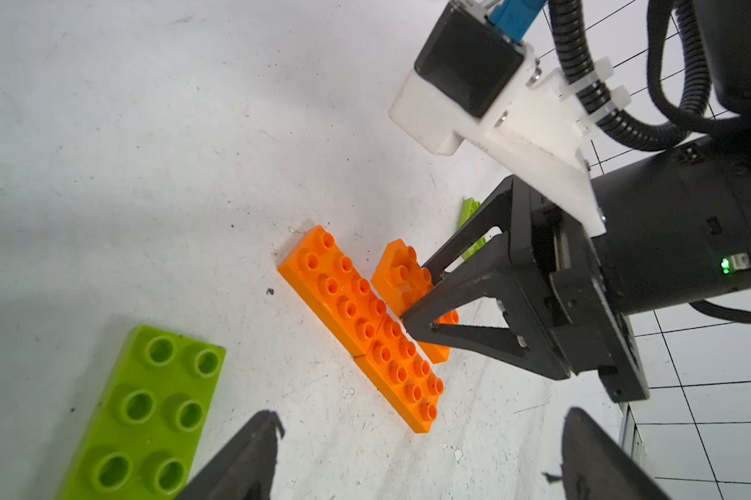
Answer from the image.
(1) Is the lime-green studded plastic brick located at 129,470 the wrong answer to 'which is more to the right in this image, the lime-green studded plastic brick located at 129,470 or the orange brick located at 321,274?'
Options: yes | no
Solution: yes
(2) If a radar at the camera scanned the scene, which of the lime-green studded plastic brick located at 129,470 or the orange brick located at 321,274 would give the longer echo delay?
Options: the orange brick | the lime-green studded plastic brick
Solution: the orange brick
(3) Compared with the orange brick located at 321,274, does the lime-green studded plastic brick located at 129,470 have more room between it and the photo's bottom edge?
Options: no | yes
Solution: no
(4) Measured horizontally, which is nearer the right border of the photo: the lime-green studded plastic brick located at 129,470 or the orange brick located at 321,274?
Options: the orange brick | the lime-green studded plastic brick
Solution: the orange brick
